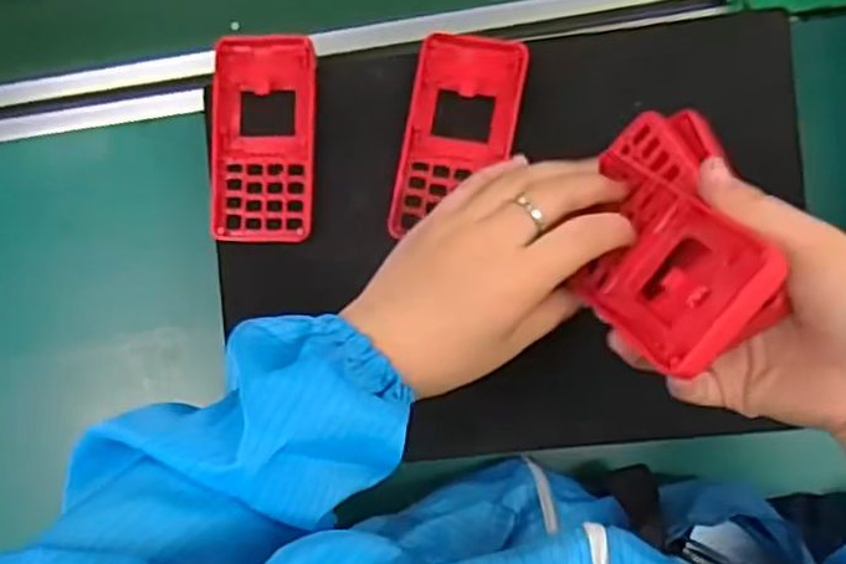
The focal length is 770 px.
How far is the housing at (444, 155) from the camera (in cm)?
46.3
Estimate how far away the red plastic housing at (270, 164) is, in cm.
48.0
